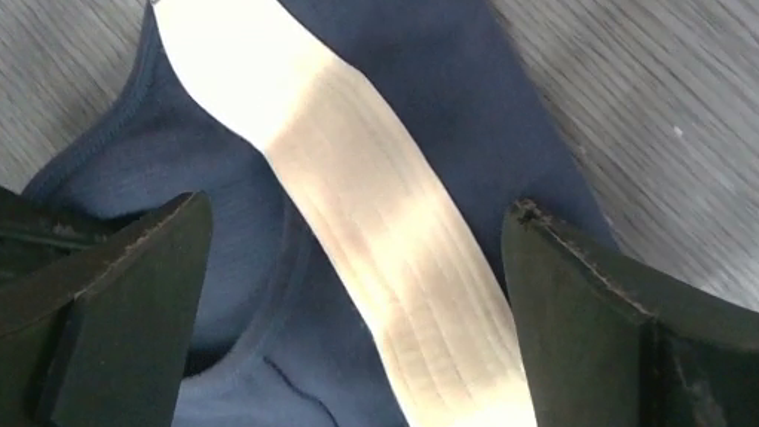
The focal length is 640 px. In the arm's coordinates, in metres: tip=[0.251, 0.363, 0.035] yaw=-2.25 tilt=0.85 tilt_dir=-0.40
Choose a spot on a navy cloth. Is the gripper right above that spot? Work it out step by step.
Navy cloth: at (285, 414)
Spot straight below the gripper: (355, 208)
Gap right in the picture ≈ -0.023 m
Gap up in the picture ≈ -0.058 m
Picture right, in the arm's axes = (cos(yaw), sin(yaw)) = (cos(-2.25), sin(-2.25)) = (-0.628, -0.778)
Picture up, in the arm's axes = (-sin(yaw), cos(yaw)) = (0.778, -0.628)
Move = gap right × picture right + gap up × picture up = -0.023 × (-0.628, -0.778) + (-0.058) × (0.778, -0.628) = (-0.031, 0.054) m
Goal = tip + move = (0.251, 0.363) + (-0.031, 0.054) = (0.220, 0.417) m
Distance to move = √((-0.031)² + 0.054²) = 0.062 m
Lined up (within 0.02 m)? 0.062 ≥ 0.02, so no
